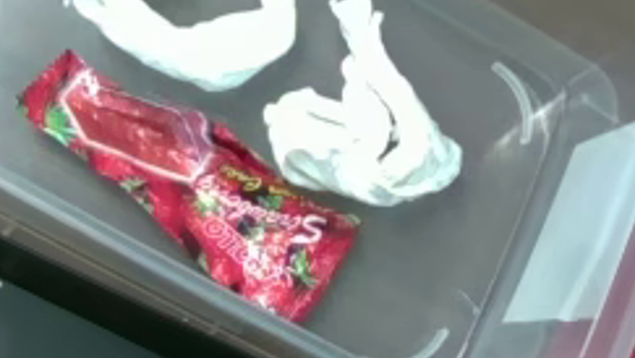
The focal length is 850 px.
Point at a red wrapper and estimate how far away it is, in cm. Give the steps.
Location: (254, 231)
Endpoints: (40, 74), (329, 280)
Size in the image = √((329 − 40)² + (280 − 74)²) = 355 px
Physical size ≈ 13.5 cm
Depth = focal length × physical size ÷ size in the image = 850 × 13.5 ÷ 355 = 32.3 cm
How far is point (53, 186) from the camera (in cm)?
32.1
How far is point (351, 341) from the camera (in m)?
0.331
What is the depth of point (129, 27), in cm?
32.3
